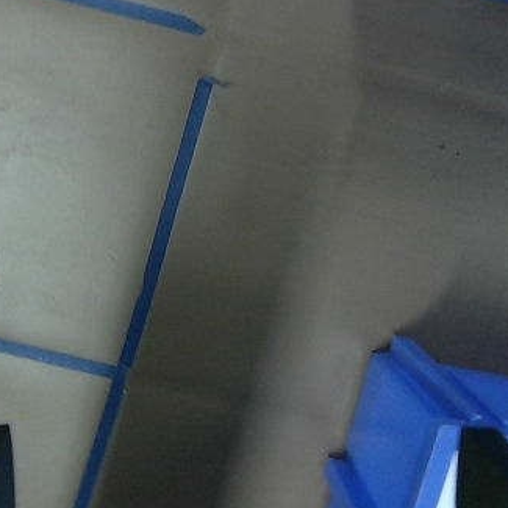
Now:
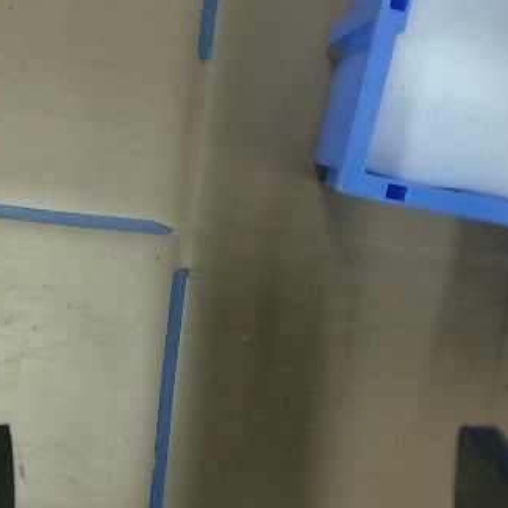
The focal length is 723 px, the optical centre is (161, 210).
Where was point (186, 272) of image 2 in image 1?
[212, 82]
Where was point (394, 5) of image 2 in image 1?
out of view
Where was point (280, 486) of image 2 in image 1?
[271, 333]
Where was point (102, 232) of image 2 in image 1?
[123, 20]
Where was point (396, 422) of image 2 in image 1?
[405, 280]
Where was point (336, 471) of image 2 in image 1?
[333, 324]
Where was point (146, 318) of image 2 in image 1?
[157, 127]
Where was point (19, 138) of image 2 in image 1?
out of view
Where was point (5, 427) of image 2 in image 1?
on the gripper
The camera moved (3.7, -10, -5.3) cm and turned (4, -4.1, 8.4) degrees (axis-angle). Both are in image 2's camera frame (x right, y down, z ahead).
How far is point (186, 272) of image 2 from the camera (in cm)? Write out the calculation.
In image 1: (212, 82)
Lens distortion: small
With the camera's turn undone = (212, 82) rotated by (-4, 4.1, -8.4) degrees = (248, 123)
Parallax in y = 123 - 272 = -149 px
Pixels from centre = 123 - 210 = -87 px
Depth = (focal length * move down - pixels from centre * move ahead) / parallax = (723 * (-10) - (-87) * (-5.3)) / (-149) = (-7230 - 461.1) / (-149) = -7691.1 / (-149) = 51.6 cm
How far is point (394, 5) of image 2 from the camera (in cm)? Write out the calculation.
In image 1: out of view, so can't triangulate
Depth ~ 37.7 cm
